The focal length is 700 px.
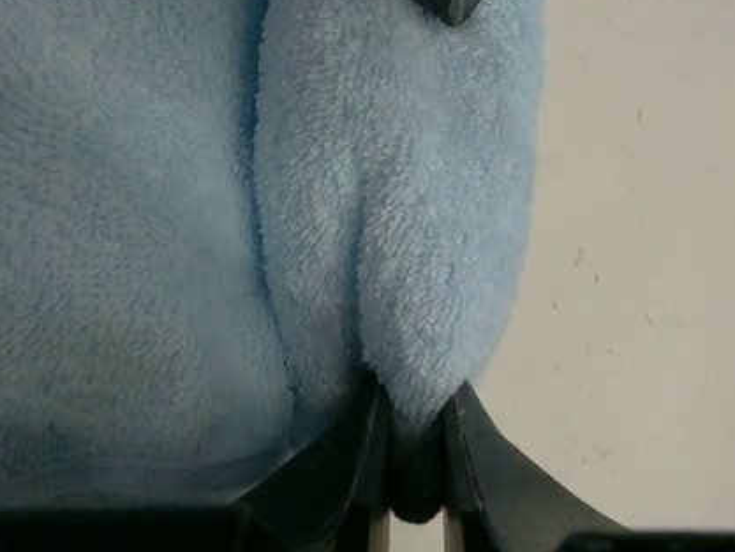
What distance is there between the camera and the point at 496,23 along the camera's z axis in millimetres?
144

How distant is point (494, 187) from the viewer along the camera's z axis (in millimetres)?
143

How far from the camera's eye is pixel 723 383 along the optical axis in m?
0.34

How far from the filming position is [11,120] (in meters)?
0.12

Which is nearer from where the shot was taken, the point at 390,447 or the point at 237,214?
the point at 390,447

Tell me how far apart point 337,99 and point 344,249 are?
0.03 metres

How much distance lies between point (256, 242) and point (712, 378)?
0.27 m

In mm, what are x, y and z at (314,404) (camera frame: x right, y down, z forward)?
(-11, 28, 148)

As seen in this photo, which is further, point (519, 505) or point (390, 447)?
point (390, 447)

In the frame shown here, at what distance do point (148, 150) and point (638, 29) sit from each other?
0.20 metres

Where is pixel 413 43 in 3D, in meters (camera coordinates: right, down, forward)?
(0.009, -0.045, 0.137)

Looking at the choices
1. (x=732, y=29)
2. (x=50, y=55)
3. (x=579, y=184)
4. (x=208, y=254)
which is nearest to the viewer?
(x=50, y=55)

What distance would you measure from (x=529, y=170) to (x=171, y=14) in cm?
7.8

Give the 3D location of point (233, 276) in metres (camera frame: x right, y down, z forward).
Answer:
(-0.028, 0.000, 0.148)

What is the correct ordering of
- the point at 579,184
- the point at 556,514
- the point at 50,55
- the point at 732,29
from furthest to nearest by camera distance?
the point at 732,29, the point at 579,184, the point at 50,55, the point at 556,514

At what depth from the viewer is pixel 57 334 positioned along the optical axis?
0.13m

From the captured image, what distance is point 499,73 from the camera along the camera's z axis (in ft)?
0.47

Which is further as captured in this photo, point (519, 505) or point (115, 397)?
point (115, 397)

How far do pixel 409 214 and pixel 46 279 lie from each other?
0.213ft

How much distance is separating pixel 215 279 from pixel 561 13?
145 mm

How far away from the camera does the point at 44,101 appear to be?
12.2cm

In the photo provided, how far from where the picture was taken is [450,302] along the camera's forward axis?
13.1 cm

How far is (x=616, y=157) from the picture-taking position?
24.9cm
